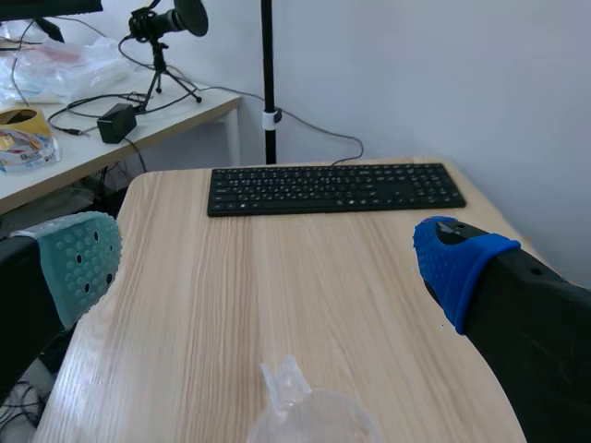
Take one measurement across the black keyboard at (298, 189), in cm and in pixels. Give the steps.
Actual size ≈ 41.4 cm
Edges: (208, 193), (455, 183)
Size in pixels = √((455 - 208)² + (193 - 183)²) = 247 px
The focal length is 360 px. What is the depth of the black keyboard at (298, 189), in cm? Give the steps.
Depth = focal length × actual size / size in pixels = 360 × 41.4 / 247 = 60.3 cm
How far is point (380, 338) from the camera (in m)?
0.396
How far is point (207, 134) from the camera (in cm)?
98.4
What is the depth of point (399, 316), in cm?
41.9
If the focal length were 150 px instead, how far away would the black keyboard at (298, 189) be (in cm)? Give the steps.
Depth = focal length × actual size / size in pixels = 150 × 41.4 / 247 = 25.1 cm
